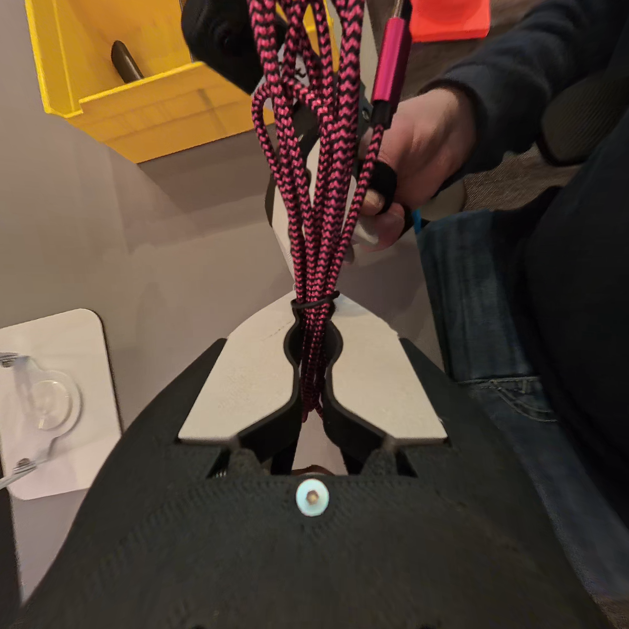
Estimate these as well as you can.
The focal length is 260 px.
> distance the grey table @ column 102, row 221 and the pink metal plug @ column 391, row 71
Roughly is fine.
Around 42 cm, point to point.
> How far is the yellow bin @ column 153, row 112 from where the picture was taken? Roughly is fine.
Roughly 28 cm from the viewpoint.
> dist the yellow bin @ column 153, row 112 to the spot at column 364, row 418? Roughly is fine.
About 37 cm apart.
